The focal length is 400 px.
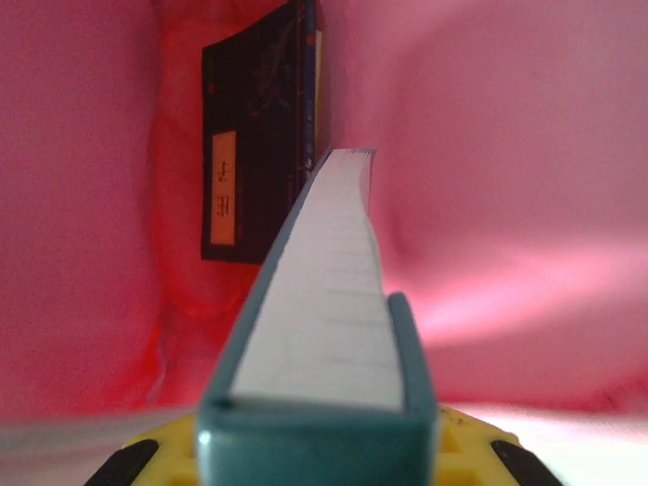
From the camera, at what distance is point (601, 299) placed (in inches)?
6.50

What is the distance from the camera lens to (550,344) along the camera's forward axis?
0.598ft

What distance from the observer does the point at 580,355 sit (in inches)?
6.82

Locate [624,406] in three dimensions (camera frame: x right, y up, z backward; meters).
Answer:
(0.124, -0.066, -0.162)

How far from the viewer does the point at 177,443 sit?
0.063 meters

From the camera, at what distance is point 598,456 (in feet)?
0.563

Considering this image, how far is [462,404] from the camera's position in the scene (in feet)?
0.698

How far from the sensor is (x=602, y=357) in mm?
167

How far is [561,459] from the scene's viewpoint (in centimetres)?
18.3

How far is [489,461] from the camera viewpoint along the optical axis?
0.189ft

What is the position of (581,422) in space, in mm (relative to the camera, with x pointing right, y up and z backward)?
(115, -79, -177)

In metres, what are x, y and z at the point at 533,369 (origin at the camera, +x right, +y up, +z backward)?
(0.100, -0.058, -0.189)
